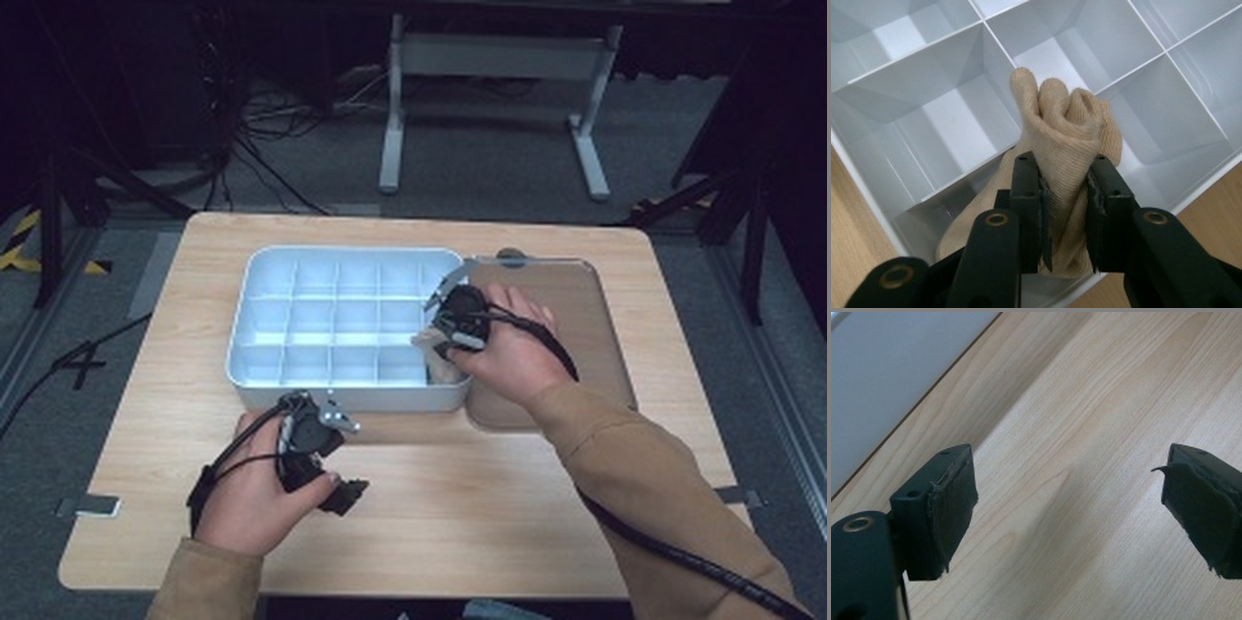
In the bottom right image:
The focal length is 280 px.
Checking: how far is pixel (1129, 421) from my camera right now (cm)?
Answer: Looks like 16.4 centimetres.
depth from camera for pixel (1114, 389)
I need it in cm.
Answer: About 16.8 centimetres.
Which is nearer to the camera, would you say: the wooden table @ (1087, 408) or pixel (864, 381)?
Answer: pixel (864, 381)
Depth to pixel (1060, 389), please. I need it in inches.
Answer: I'd estimate 6.6 inches.
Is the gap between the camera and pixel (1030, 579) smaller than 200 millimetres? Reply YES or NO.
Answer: YES
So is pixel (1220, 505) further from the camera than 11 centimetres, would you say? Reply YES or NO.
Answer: NO
